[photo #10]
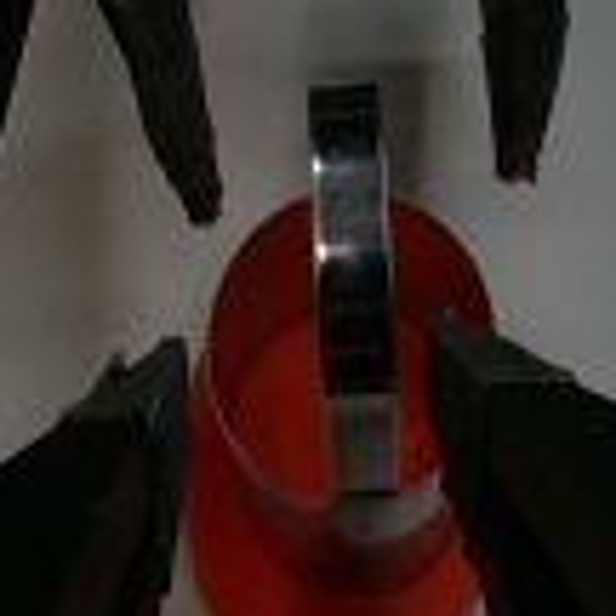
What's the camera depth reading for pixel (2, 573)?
roughly 8.0 cm
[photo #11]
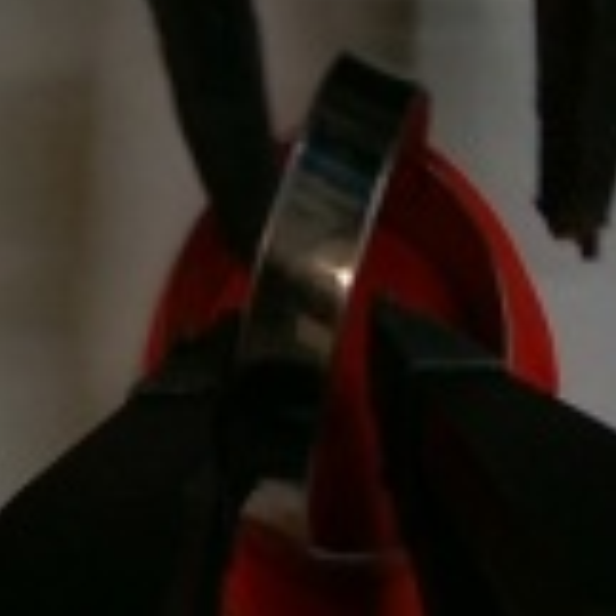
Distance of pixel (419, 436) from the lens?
roughly 12.0 cm
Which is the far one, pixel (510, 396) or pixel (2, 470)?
pixel (2, 470)
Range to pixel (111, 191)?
roughly 19.9 cm
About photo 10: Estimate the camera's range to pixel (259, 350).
roughly 22.3 cm
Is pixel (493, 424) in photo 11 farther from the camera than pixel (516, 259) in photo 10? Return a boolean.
false
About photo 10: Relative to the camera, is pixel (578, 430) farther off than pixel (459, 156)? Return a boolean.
false
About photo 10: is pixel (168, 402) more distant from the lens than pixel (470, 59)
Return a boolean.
false
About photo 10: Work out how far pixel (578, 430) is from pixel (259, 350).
roughly 12.8 cm
